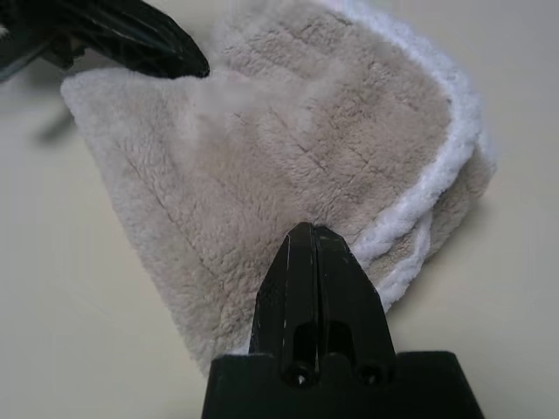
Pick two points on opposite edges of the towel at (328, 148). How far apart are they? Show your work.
True size ≈ 13.4 cm
Endpoints: (128, 238), (470, 85)
Apparent size = √((470 − 128)² + (238 − 85)²) = 375 px
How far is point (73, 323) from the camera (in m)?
0.120
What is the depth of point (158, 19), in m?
0.180
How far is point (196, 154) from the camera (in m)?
0.144
